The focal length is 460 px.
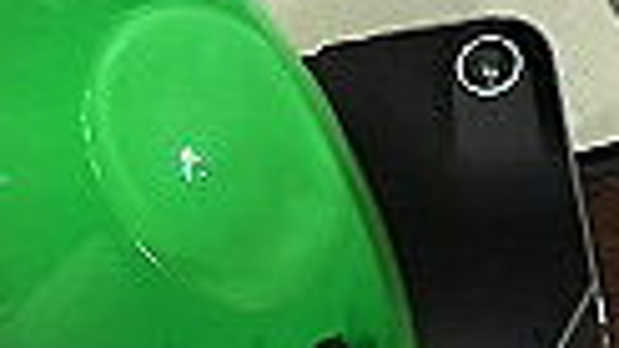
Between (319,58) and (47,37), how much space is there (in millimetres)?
316

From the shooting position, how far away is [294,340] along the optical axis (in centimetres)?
16.2

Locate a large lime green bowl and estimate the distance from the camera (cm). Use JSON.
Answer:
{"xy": [123, 189], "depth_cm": 18.6}

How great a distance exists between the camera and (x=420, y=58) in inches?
17.11

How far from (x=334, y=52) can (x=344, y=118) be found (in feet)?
0.230

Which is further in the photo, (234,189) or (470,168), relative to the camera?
(470,168)

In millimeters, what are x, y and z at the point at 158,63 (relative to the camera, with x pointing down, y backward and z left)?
(-43, -174, 59)

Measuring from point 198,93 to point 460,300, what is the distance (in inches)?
12.79

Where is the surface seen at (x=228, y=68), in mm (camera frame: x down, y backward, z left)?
(-39, -164, 29)

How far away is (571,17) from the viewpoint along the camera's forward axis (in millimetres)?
652

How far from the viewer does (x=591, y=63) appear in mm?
640

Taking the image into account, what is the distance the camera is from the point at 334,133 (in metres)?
0.112

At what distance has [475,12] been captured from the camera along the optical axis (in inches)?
27.39

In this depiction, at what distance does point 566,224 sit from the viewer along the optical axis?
396 mm

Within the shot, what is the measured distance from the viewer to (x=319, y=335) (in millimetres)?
153

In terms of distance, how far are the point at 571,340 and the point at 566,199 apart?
4.55 inches

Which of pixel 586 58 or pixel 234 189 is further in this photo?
pixel 586 58
